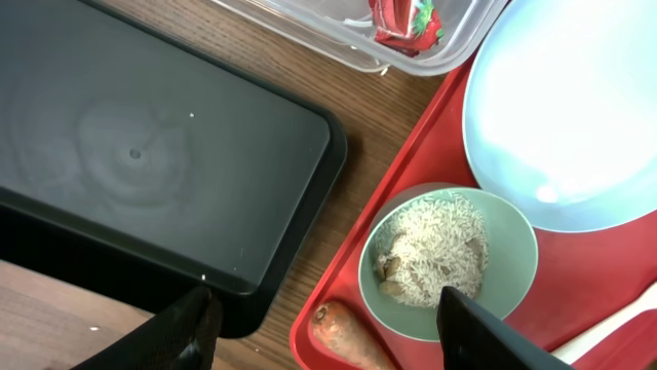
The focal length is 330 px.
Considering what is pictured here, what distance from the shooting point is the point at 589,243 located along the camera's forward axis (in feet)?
0.884

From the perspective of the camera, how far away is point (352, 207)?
26.0 cm

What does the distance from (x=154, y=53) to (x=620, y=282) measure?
16.06 inches

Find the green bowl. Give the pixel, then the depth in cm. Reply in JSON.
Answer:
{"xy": [450, 256], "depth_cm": 24.9}

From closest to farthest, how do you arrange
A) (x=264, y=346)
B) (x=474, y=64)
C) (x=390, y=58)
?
(x=390, y=58) → (x=474, y=64) → (x=264, y=346)

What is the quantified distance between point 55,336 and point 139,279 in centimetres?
12.9

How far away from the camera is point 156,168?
245 mm

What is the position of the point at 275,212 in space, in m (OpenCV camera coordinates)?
(-0.041, 0.020, 0.257)

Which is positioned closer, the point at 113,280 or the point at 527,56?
the point at 527,56

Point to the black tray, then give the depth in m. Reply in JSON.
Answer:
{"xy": [134, 154], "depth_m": 0.242}

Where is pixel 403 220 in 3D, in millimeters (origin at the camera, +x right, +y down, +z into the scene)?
(57, 26, 255)

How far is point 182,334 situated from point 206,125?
187 mm

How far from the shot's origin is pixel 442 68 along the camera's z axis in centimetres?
12.7

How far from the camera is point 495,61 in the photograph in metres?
0.222

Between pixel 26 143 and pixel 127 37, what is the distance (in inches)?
4.42

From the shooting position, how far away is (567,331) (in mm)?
300

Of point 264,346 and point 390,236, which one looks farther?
point 264,346

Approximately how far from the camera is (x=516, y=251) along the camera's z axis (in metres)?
0.231

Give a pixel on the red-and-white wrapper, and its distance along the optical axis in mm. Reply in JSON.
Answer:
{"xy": [403, 19], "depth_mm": 153}

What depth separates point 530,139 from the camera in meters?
0.240
